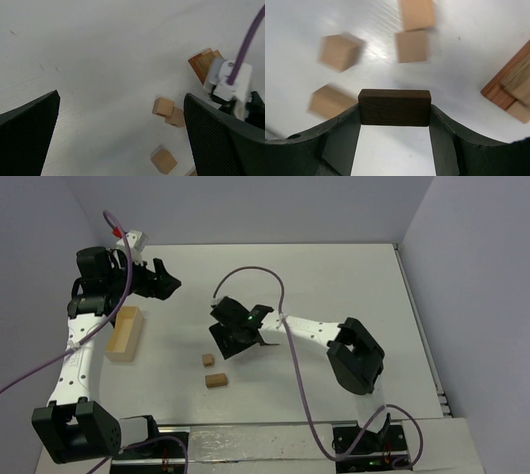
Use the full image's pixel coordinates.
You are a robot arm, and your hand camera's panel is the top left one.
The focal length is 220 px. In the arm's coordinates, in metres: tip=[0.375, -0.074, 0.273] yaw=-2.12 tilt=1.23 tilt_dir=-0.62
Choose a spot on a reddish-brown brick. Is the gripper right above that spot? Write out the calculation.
Reddish-brown brick: at (203, 62)
Going straight down, the gripper lands at: (96, 126)
Gap right in the picture ≈ 0.203 m
Gap up in the picture ≈ 0.128 m
Picture right, in the arm's axes = (cos(yaw), sin(yaw)) = (cos(-2.12), sin(-2.12)) = (-0.522, -0.853)
Picture up, in the arm's axes = (-sin(yaw), cos(yaw)) = (0.853, -0.522)
Move = gap right × picture right + gap up × picture up = 0.203 × (-0.522, -0.853) + 0.128 × (0.853, -0.522) = (0.003, -0.240) m
New position = tip + move = (0.375, -0.074) + (0.003, -0.240) = (0.378, -0.314) m
Distance to move = √(0.003² + (-0.240)²) = 0.240 m
Lined up (within 0.02 m)? 0.240 ≥ 0.02, so no
